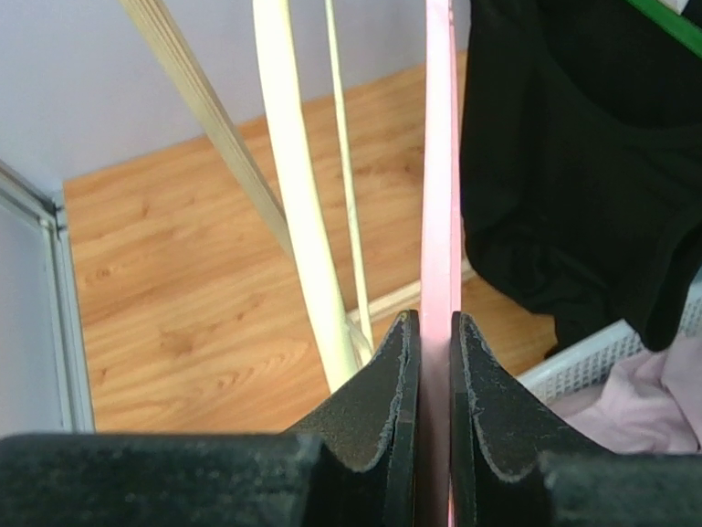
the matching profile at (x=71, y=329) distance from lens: 0.748 m
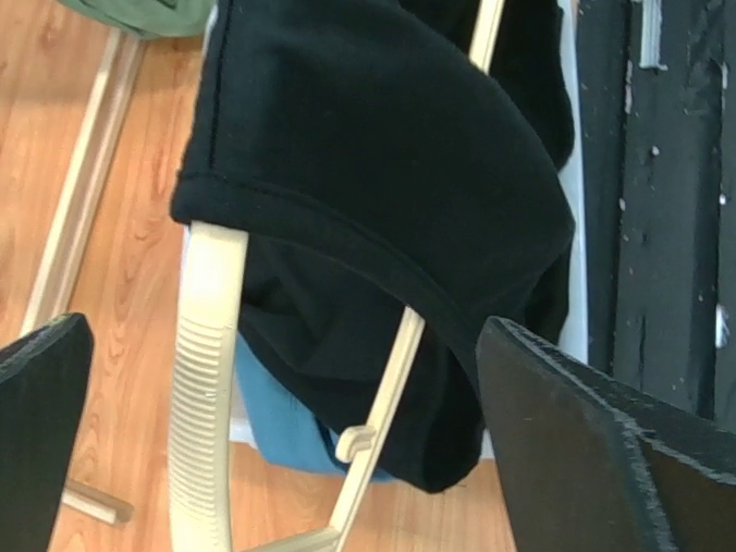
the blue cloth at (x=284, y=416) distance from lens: 0.423 m
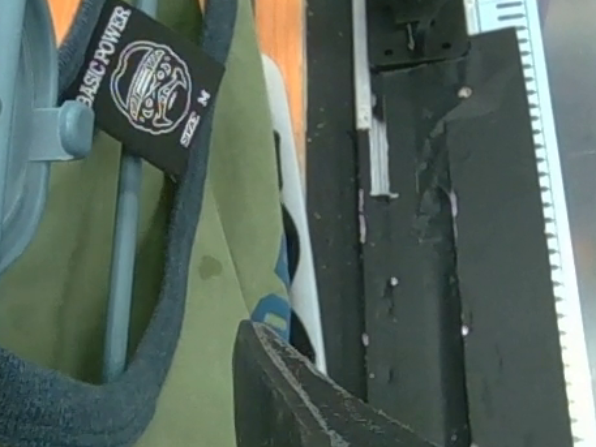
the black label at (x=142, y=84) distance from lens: 0.228 m
